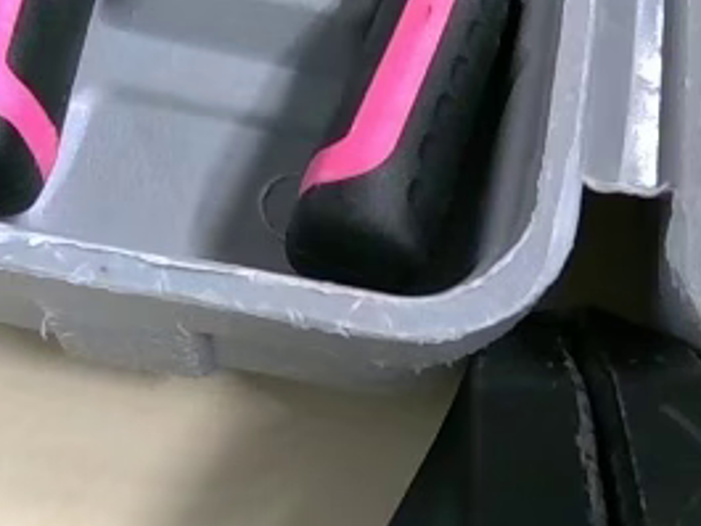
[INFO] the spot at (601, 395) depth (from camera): 7 cm
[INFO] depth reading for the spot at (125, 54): 10 cm
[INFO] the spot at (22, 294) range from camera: 8 cm
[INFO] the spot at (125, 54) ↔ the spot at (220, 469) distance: 4 cm
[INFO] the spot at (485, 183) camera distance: 9 cm
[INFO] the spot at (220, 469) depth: 10 cm
